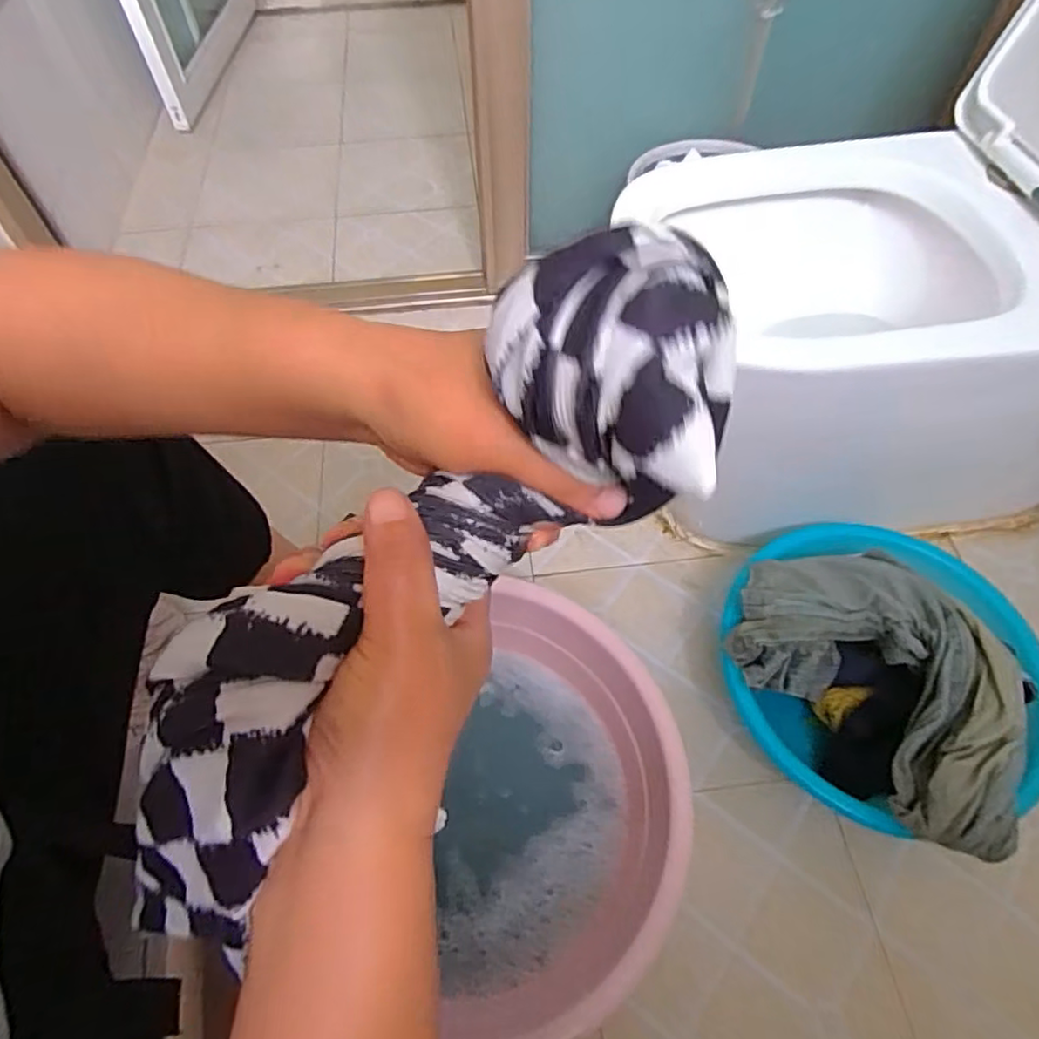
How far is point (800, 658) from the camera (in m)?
0.624
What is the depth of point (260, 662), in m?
0.186
